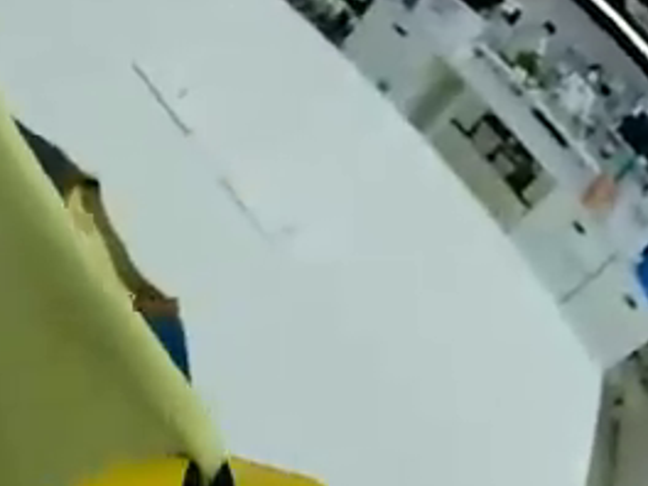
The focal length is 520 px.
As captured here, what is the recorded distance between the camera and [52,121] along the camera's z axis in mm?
380

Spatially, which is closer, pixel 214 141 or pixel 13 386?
pixel 13 386

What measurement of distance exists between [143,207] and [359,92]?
64.4cm

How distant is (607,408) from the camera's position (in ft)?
9.621

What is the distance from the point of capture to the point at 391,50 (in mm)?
2286

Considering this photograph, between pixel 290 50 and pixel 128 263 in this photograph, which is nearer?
pixel 128 263

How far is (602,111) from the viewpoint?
545.5 cm

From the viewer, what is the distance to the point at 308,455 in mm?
345

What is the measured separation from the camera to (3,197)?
0.427 feet

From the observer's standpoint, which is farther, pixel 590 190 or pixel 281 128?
pixel 590 190

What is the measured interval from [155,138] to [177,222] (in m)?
0.103

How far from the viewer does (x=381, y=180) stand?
2.396ft

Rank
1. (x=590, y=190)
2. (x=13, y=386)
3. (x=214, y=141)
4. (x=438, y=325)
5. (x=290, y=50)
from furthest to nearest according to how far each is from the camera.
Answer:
1. (x=590, y=190)
2. (x=290, y=50)
3. (x=438, y=325)
4. (x=214, y=141)
5. (x=13, y=386)

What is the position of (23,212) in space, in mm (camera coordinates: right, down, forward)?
(-84, -8, 128)

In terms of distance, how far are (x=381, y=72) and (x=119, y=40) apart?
196.1cm

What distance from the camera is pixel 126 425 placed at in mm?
120

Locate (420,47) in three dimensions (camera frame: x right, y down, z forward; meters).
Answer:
(0.475, -0.870, 2.243)

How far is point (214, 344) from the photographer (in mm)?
354

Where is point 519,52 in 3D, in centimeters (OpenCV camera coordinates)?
(226.0, -201.7, 524.4)

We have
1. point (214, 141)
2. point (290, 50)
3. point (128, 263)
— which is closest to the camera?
point (128, 263)

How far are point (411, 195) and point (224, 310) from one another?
0.450 m

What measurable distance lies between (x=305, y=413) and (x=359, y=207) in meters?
0.315

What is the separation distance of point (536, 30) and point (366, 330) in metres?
6.277
